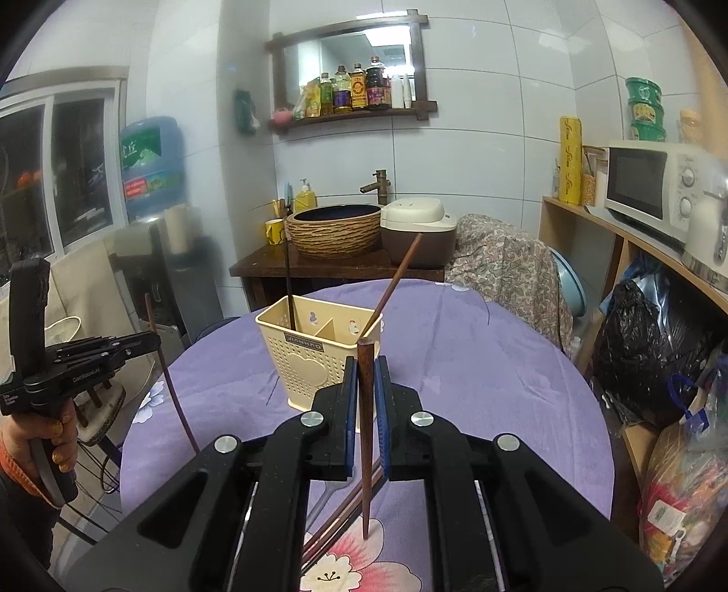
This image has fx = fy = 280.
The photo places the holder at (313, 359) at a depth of 30.2 centimetres.
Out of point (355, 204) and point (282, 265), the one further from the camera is point (355, 204).
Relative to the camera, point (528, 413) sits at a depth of 32.4 centimetres.
